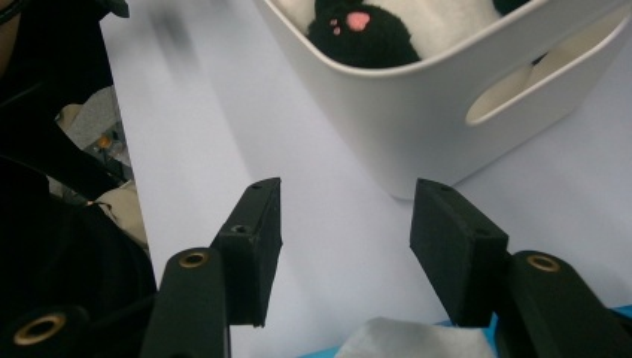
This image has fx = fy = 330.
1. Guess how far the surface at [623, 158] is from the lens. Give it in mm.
209 mm
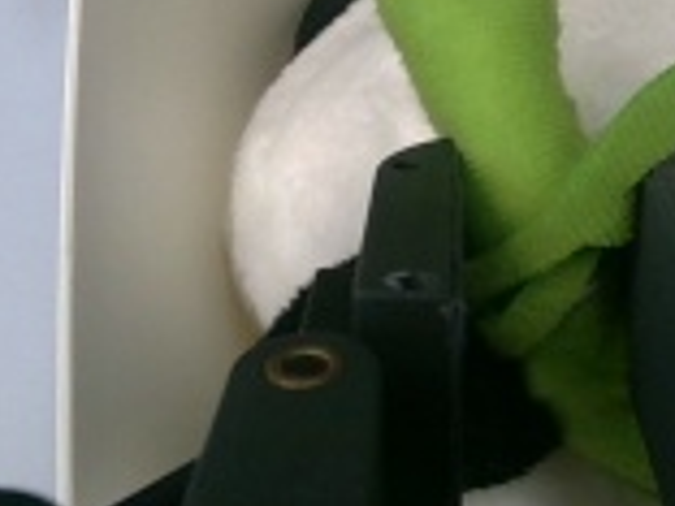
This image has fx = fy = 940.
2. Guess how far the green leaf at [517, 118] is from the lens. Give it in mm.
105 mm
